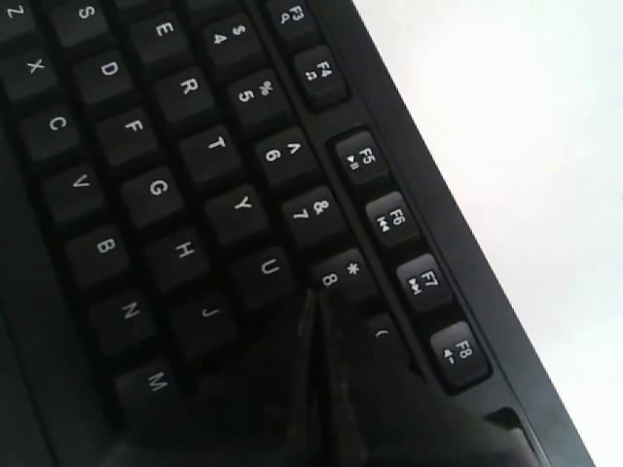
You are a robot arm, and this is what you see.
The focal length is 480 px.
**Question:** What is the two-direction offset between the gripper axis and the keyboard at pixel (210, 170)?
a: 1.1 in to the left, 1.5 in down
b: 1.1 in to the right, 1.5 in down
c: 1.1 in to the right, 1.5 in up
d: 1.1 in to the left, 1.5 in up
**Answer:** d

**Question:** From the tips of the fingers, how far forward along the approach axis is the keyboard at pixel (210, 170)?
a: 1.0 in
b: 0.5 in
c: 0.2 in
**Answer:** a

